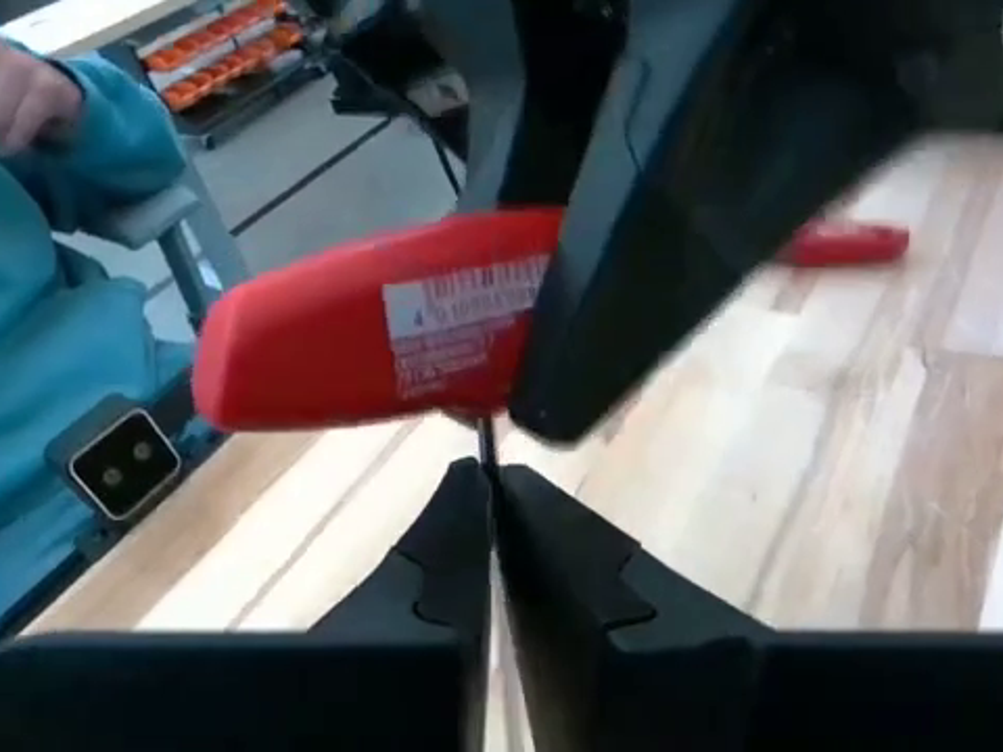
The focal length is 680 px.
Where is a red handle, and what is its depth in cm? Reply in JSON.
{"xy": [381, 343], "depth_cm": 9.0}
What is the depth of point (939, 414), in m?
0.26
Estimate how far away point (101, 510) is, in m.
0.32
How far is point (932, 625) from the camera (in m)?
0.21
